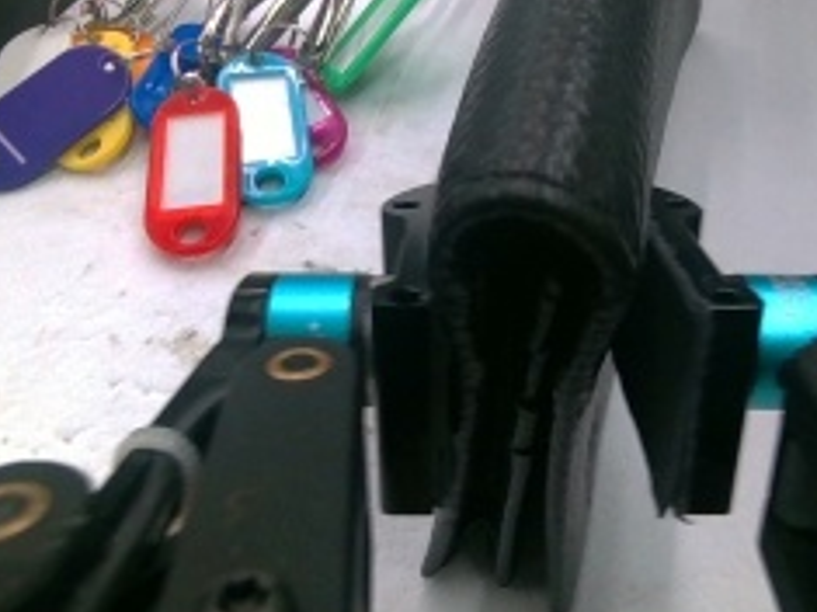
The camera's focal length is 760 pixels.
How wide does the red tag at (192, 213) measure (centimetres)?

I'd estimate 2.0 cm.

